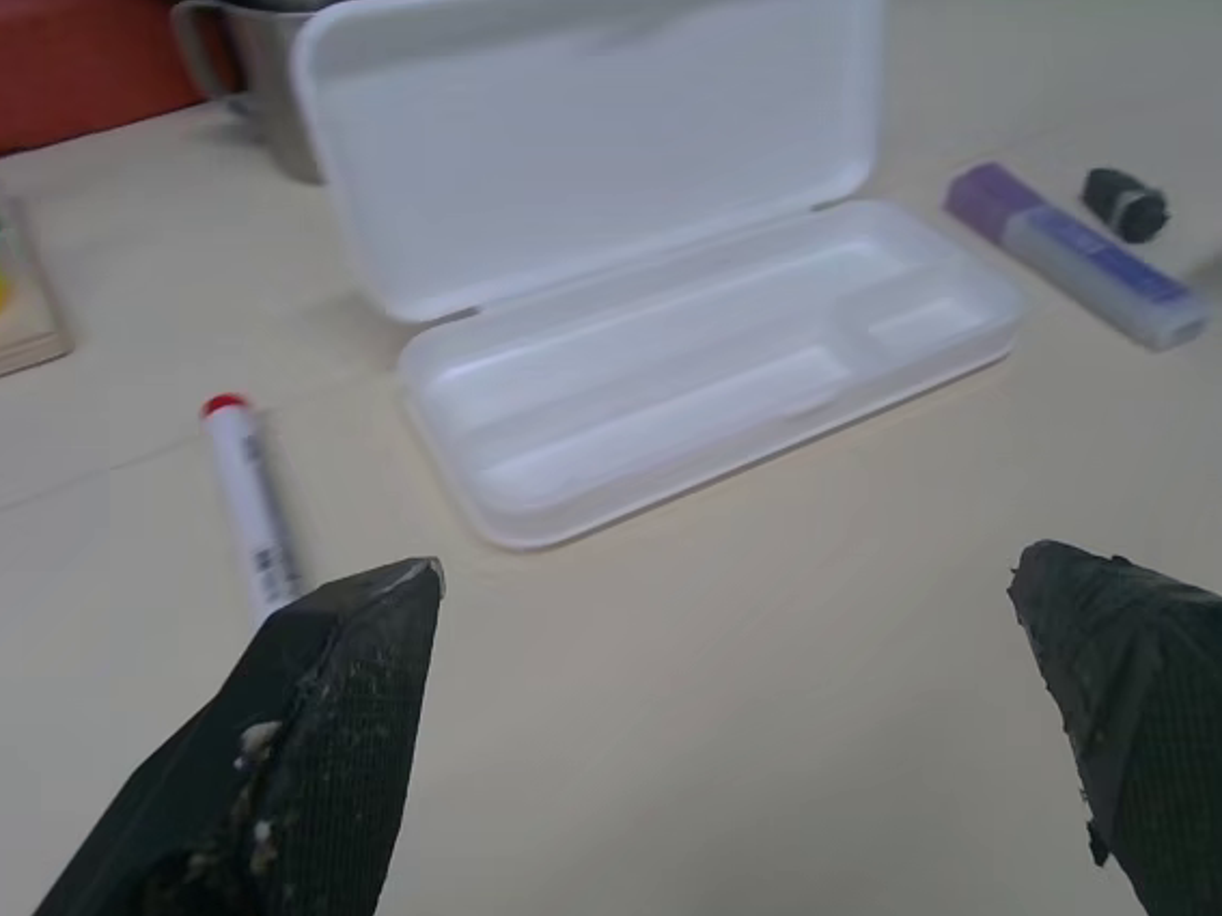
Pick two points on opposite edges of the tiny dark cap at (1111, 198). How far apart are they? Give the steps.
Real size ≈ 4.0 cm
Endpoints: (1084, 184), (1162, 226)
Size in pixels = √((1162 − 1084)² + (226 − 184)²) = 89 px
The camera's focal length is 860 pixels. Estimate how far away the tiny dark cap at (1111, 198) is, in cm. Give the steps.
Distance from the camera = focal length × real size / size in pixels = 860 × 4.0 / 89 = 38.7 cm
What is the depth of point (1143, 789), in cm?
7.6
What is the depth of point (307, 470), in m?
0.266
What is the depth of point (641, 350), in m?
0.303
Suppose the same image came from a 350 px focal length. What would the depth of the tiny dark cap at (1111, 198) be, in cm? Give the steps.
Distance from the camera = focal length × real size / size in pixels = 350 × 4.0 / 89 = 15.7 cm
